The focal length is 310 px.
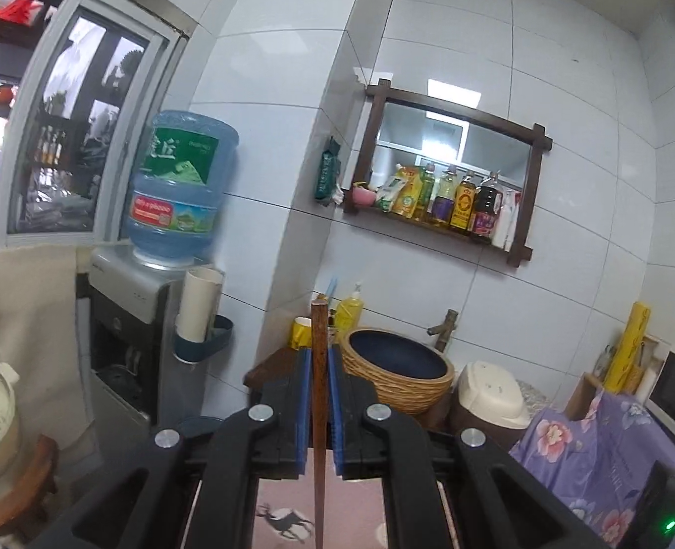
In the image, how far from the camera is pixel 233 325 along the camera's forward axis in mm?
843

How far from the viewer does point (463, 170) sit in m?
1.018

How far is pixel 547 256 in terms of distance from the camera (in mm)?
1000

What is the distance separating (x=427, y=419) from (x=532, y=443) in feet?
1.144

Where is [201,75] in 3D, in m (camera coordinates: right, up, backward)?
(-0.482, 0.729, -0.851)

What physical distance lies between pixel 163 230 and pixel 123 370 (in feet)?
1.717

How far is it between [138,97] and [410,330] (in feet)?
4.214

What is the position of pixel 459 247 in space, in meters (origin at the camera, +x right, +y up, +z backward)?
(0.467, 0.105, -1.091)

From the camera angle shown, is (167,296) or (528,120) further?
(528,120)

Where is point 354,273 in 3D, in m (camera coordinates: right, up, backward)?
(0.066, 0.005, -1.199)

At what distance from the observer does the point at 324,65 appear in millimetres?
744

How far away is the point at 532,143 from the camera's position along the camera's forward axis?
94.4 cm

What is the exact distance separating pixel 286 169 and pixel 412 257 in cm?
59.1

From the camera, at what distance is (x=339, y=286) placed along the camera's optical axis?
1.217 meters

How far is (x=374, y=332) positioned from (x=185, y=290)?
0.663 metres

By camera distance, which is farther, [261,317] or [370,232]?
[370,232]

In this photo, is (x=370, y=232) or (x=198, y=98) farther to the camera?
(x=370, y=232)

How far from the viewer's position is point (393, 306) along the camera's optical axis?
1171 mm

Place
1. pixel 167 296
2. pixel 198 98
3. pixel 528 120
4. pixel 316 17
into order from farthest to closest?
pixel 528 120 → pixel 198 98 → pixel 316 17 → pixel 167 296

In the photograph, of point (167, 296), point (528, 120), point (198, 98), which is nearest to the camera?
point (167, 296)

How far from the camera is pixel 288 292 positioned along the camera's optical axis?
99.0 centimetres

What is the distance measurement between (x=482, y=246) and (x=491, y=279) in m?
0.164

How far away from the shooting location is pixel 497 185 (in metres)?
0.957
